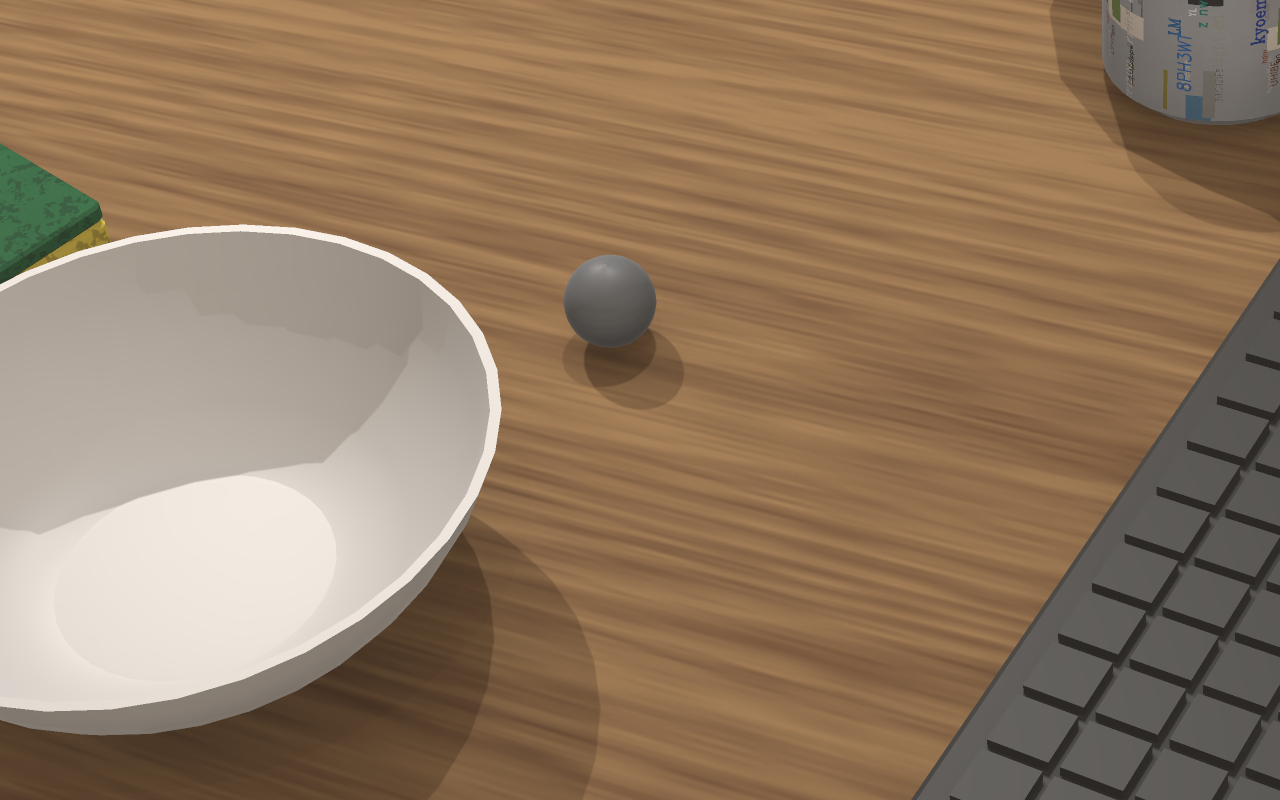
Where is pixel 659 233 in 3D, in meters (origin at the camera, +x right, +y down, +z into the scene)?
(0.006, -0.051, 0.837)

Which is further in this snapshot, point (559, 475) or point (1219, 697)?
point (559, 475)

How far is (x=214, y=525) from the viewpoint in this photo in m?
0.76

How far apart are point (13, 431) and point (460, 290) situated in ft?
0.46

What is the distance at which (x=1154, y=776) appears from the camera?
2.095 ft

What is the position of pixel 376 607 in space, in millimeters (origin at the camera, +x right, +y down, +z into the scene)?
(-63, 50, 660)

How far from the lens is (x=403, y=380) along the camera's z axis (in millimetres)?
759

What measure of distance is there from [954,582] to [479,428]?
130 mm

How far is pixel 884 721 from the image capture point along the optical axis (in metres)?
0.68

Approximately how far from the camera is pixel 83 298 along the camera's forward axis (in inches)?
30.70

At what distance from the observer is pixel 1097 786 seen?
641mm

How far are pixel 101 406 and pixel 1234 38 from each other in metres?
0.35

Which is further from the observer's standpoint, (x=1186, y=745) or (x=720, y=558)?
(x=720, y=558)

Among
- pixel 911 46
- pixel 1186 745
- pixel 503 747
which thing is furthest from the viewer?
pixel 911 46

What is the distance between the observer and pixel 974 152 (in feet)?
2.78

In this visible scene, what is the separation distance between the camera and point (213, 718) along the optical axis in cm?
67.0

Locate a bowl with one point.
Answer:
(223,469)

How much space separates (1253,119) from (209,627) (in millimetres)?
351
